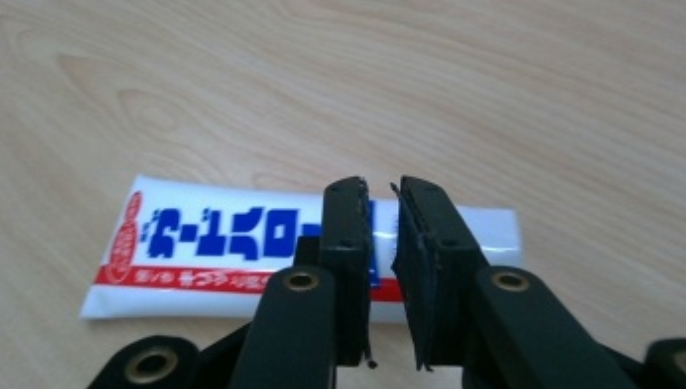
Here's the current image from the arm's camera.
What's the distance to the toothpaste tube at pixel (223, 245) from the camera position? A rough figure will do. The toothpaste tube at pixel (223, 245) sits about 0.15 metres away.
